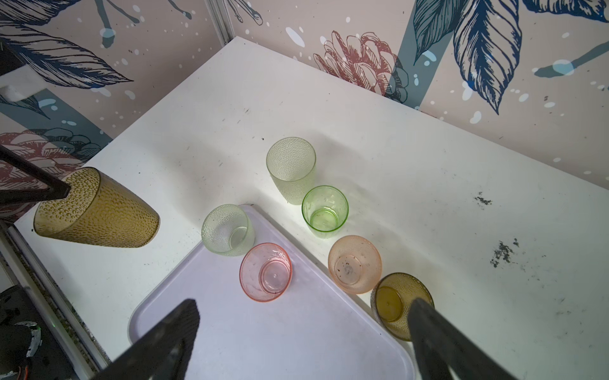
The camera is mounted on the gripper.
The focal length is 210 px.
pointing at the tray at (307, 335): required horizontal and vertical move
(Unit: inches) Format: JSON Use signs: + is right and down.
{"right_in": 0.3, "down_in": 9.9}
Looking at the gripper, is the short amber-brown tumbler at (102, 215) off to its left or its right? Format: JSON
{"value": "left"}
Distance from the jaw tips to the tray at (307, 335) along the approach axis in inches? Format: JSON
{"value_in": 5.3}
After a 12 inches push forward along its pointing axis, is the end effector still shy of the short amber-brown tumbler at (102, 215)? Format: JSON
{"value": false}
